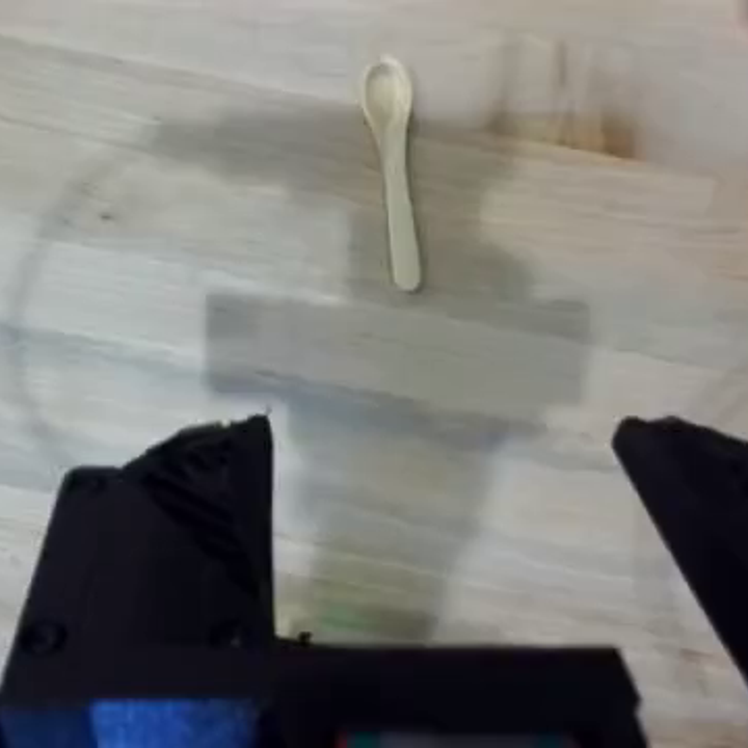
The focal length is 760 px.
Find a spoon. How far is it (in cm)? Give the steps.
Pixel: (389, 92)
Edge pixels: (385, 57), (396, 283)
Size in pixels = √((396 - 385)² + (283 - 57)²) = 226 px
Real size ≈ 10.6 cm
Distance from the camera = focal length × real size / size in pixels = 760 × 10.6 / 226 = 35.6 cm
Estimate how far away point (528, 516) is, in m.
0.404
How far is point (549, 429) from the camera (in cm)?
39.3
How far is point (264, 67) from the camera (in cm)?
36.1
